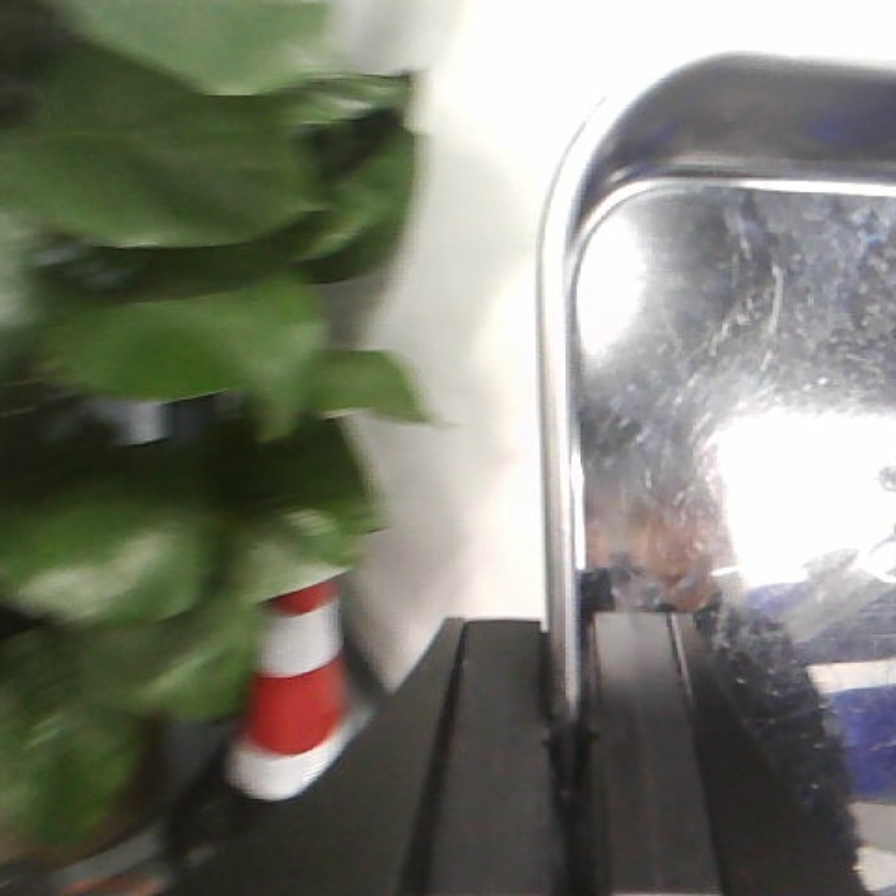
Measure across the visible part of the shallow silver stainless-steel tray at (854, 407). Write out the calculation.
Real size ≈ 8.7 cm
Edges: (854, 68), (854, 618)
Size in the image = 618 − 68 = 550 px
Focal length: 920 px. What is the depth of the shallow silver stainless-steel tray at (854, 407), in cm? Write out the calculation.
Distance = focal length × real size / size in the image = 920 × 8.7 / 550 = 14.6 cm
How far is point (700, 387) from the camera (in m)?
0.15
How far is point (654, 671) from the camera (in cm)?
9.4
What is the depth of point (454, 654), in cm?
9.9
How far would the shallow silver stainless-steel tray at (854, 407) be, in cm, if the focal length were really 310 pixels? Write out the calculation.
Distance = focal length × real size / size in the image = 310 × 8.7 / 550 = 4.9 cm
